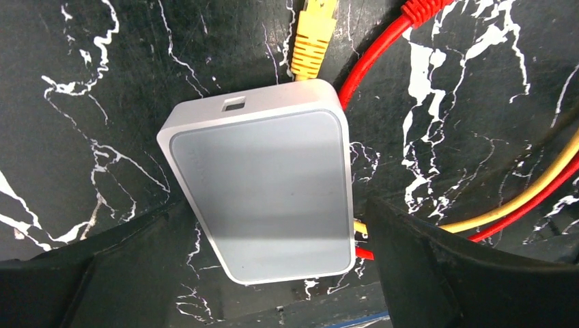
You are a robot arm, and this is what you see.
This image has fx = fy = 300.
Operator: The yellow plug closer than 3.8 centimetres to the fingertips?
Robot: No
